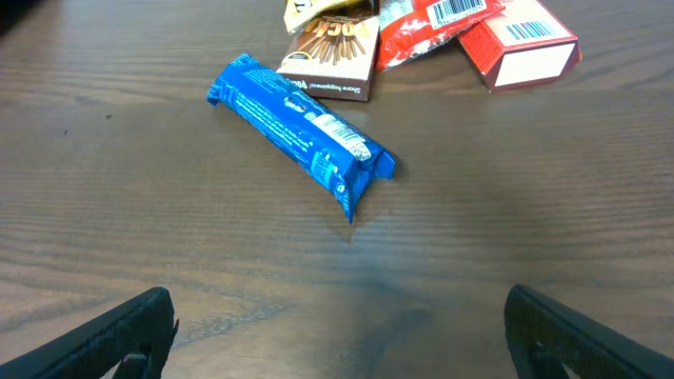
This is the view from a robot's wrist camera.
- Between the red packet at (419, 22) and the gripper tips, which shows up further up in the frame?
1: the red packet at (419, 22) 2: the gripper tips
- 1
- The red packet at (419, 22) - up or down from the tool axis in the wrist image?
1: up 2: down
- 1
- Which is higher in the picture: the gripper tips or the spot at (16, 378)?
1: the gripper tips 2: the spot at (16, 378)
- 1
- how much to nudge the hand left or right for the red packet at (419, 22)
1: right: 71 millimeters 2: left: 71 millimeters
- 1
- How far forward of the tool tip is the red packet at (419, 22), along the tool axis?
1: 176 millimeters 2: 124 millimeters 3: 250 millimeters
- 3
